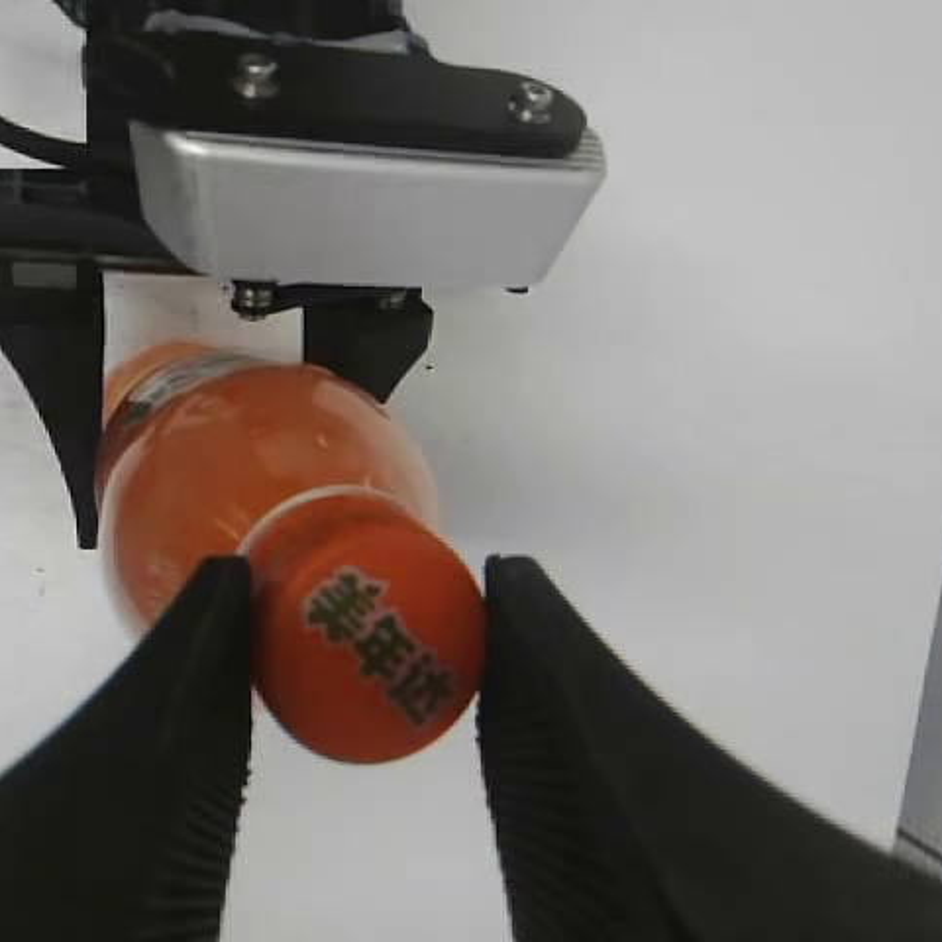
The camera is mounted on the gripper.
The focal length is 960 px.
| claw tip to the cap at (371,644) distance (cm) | 1.2 |
